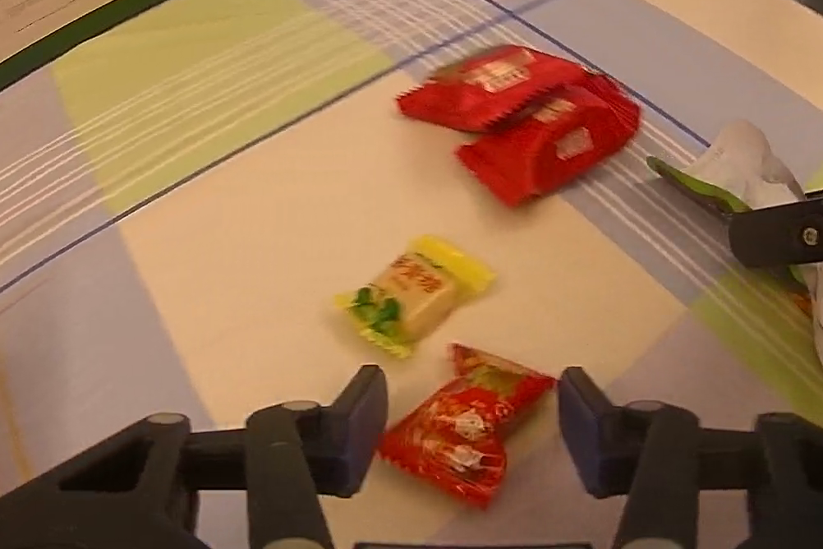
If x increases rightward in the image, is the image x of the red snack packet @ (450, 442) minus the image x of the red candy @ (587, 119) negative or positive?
Negative
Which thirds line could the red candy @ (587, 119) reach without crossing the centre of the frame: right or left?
Right
